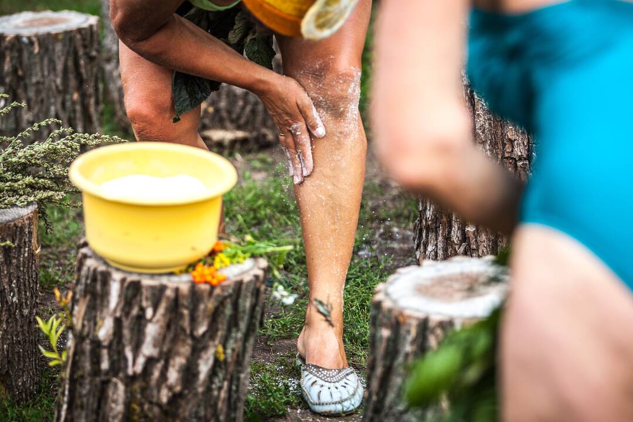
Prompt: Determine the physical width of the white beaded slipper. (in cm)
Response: 8

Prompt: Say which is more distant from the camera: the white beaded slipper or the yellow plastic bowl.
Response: white beaded slipper

